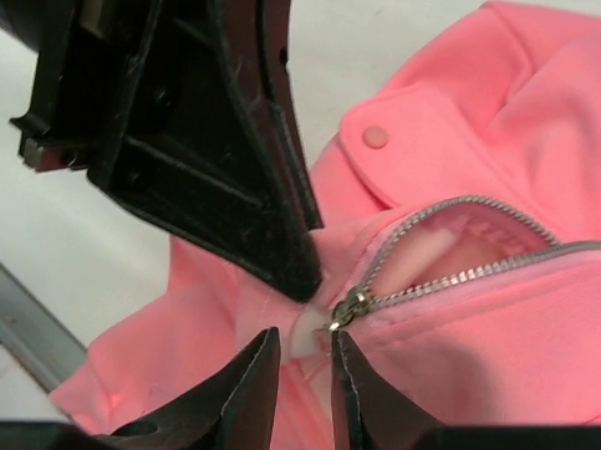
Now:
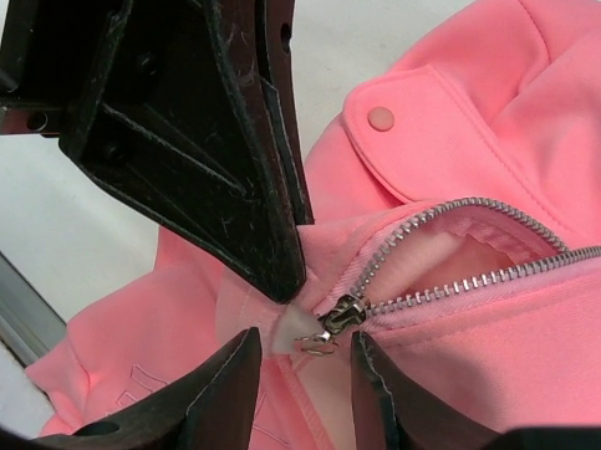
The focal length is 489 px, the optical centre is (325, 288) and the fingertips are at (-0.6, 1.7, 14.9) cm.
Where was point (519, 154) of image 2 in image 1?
[508, 161]
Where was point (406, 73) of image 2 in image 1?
[397, 92]
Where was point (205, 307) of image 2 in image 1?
[218, 324]
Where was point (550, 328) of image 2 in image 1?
[543, 316]
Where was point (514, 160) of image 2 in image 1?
[504, 168]
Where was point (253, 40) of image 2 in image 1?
[257, 68]
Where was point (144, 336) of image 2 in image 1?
[162, 355]
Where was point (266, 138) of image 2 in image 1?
[276, 154]
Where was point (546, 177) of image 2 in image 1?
[535, 181]
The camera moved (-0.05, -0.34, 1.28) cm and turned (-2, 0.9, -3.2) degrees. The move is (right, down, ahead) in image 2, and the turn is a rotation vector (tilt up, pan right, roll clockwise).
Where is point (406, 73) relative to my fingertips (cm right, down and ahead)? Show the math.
Same point in image 1: (397, 92)
Lens distortion: small
Corrected for the turn = (397, 92) rotated by (2, -0.9, 3.2) degrees = (402, 77)
Disparity in x = 402 - 406 = -4 px, too small to triangulate
Estimated depth ≈ 29.4 cm
Right of the camera = (x - centre x) × depth / focal length = (406 - 325) × 29.4 / 489 = 4.9 cm
Down from the camera = (y - centre y) × depth / focal length = (73 - 288) × 29.4 / 489 = -12.9 cm
From the fingertips = (right, down, depth) - fingertips = (4.9, -12.9, 29.4) - (-0.6, 1.7, 14.9) = (5.5, -14.6, 14.5) cm
Would closing now pinch that exact spot? no
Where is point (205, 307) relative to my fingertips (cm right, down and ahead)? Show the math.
Same point in image 1: (218, 324)
Lens distortion: small
Corrected for the turn = (218, 324) rotated by (2, -0.9, 3.2) degrees = (209, 301)
Disparity in y = 301 - 307 = -6 px, too small to triangulate
Estimated depth ≈ 29.4 cm
Right of the camera = (x - centre x) × depth / focal length = (205 - 325) × 29.4 / 489 = -7.2 cm
Down from the camera = (y - centre y) × depth / focal length = (307 - 288) × 29.4 / 489 = 1.1 cm
From the fingertips = (right, down, depth) - fingertips = (-7.2, 1.1, 29.4) - (-0.6, 1.7, 14.9) = (-6.6, -0.6, 14.5) cm
Would closing now pinch that exact spot? no
